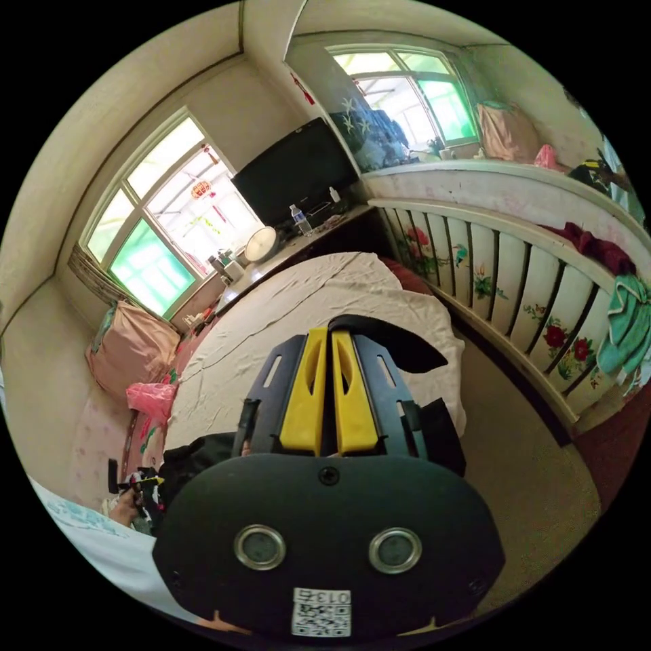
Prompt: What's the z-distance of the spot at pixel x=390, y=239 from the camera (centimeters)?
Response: Depth: 126.0 centimeters.

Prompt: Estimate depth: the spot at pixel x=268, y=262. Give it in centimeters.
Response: About 136.2 centimeters.

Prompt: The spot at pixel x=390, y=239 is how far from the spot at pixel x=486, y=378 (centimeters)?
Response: Somewhere around 115.2 centimeters.

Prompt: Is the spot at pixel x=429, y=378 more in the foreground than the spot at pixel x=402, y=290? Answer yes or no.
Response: yes

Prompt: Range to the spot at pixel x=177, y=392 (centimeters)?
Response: Close to 86.0 centimeters.

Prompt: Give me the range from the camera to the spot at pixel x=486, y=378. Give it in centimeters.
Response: I'd estimate 89.3 centimeters.

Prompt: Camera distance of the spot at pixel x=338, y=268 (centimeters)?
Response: That's 79.9 centimeters.

